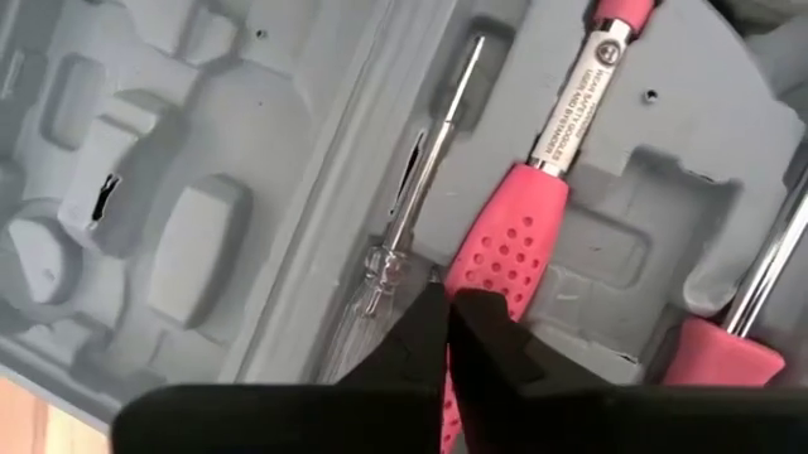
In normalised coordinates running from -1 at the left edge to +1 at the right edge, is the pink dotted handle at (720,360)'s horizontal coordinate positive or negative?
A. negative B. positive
B. positive
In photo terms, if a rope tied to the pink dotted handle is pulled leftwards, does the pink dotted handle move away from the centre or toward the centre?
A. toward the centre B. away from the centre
A. toward the centre
